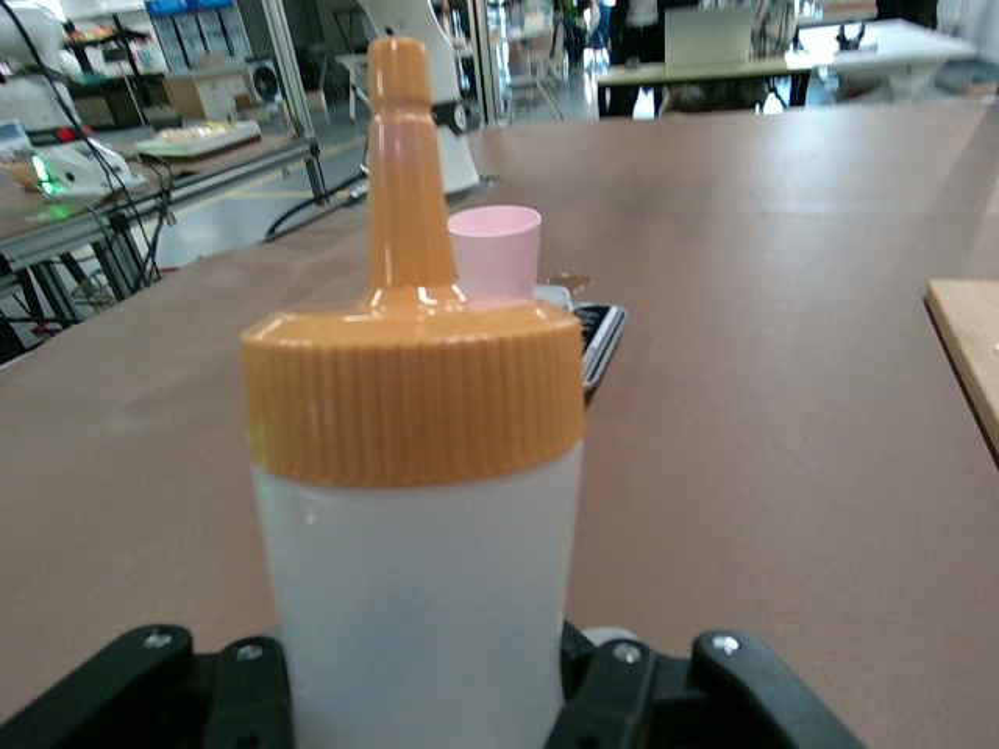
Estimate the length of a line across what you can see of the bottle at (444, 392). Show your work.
Real size ~ 4.3 cm
Edges: (247, 392), (581, 392)
Size in the image = 581 - 247 = 334 px
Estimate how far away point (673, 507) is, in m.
0.363
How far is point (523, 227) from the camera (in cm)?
46.4
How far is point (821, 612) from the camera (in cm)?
29.4
